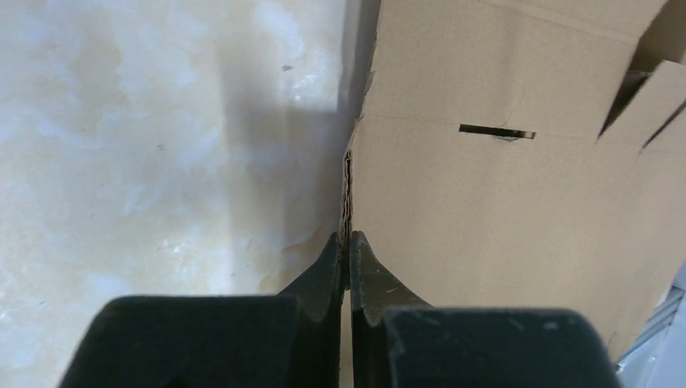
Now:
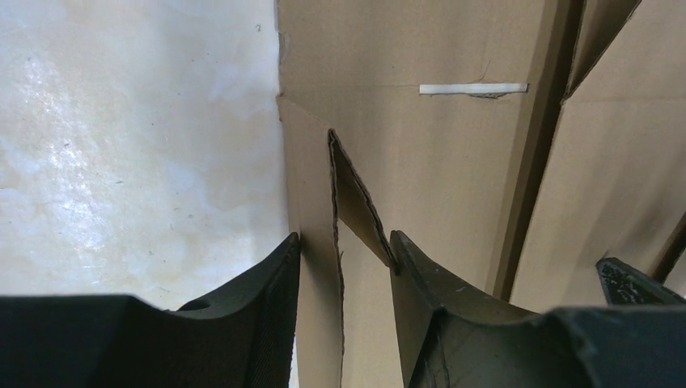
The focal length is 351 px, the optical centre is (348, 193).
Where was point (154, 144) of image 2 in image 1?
[73, 262]
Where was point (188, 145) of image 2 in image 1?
[108, 256]
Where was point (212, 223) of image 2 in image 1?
hidden
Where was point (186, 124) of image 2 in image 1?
[104, 239]
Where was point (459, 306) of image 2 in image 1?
on the gripper
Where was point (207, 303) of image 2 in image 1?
on the gripper
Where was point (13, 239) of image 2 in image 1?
out of view
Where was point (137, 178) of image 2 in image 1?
[60, 295]
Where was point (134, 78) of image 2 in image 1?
[44, 211]
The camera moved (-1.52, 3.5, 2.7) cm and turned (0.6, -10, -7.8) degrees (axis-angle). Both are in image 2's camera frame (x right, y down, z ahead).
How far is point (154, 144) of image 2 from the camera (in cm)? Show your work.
Match in image 1: (73, 262)
Lens distortion: small
With the camera's turn undone = (73, 262) rotated by (-0.6, 10, 7.8) degrees = (154, 228)
Parallax in y = 228 - 144 = 84 px
Pixels from centre = 228 - 193 = 35 px
Depth = (focal length × move down - pixels from centre × move ahead) / parallax = (351 × 3.5 - 35 × 2.7) / 84 = (1228.5 - 94.5) / 84 = 1134 / 84 = 13.5 cm
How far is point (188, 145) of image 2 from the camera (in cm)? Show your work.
Match in image 1: (108, 256)
Lens distortion: small
With the camera's turn undone = (108, 256) rotated by (-0.6, 10, 7.8) degrees = (183, 227)
Parallax in y = 227 - 145 = 82 px
Pixels from centre = 227 - 193 = 34 px
Depth = (focal length × move down - pixels from centre × move ahead) / parallax = (351 × 3.5 - 34 × 2.7) / 82 = (1228.5 - 91.8) / 82 = 1136.7 / 82 = 13.9 cm
